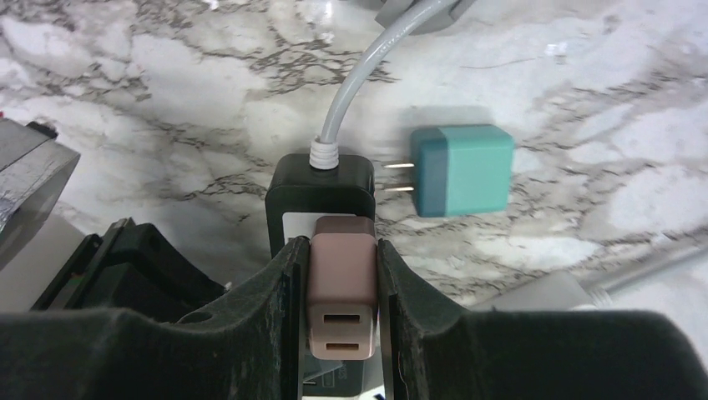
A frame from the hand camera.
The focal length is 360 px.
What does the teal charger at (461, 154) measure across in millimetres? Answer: 46mm
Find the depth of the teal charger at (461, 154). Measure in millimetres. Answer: 168mm
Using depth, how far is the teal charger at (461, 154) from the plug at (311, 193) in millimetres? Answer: 72mm
